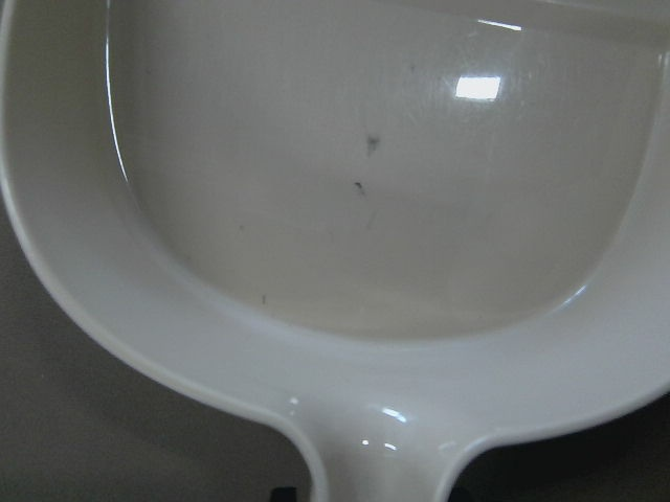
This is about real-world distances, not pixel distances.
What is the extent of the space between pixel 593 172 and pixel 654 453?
0.107m

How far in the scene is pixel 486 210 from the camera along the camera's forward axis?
0.580 ft

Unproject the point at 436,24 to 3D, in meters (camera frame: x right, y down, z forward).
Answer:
(0.037, -0.084, 0.179)

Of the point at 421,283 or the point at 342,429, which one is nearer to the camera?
the point at 342,429

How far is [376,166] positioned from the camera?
0.175m

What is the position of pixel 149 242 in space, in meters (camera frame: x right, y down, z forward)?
(-0.064, -0.004, 0.167)

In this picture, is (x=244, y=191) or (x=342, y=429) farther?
(x=244, y=191)

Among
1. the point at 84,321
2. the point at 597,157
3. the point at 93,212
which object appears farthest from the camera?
the point at 597,157

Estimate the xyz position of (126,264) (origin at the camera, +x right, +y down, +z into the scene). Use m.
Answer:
(-0.067, 0.003, 0.155)

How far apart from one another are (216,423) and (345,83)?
5.08 inches

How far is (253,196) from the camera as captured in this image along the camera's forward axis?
172mm

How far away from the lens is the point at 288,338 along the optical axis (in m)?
0.163

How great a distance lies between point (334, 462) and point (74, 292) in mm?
82

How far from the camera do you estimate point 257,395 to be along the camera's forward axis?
0.433ft

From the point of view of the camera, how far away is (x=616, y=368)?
0.144 metres

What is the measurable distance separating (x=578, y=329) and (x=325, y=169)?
0.102 metres

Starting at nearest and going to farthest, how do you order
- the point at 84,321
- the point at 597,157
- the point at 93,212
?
the point at 84,321 < the point at 93,212 < the point at 597,157

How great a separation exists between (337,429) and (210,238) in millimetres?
80

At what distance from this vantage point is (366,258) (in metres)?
0.173

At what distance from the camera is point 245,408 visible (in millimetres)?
126

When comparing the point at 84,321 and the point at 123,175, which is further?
the point at 123,175

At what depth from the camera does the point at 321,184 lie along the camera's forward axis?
17.3cm

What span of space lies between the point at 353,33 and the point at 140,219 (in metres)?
0.101
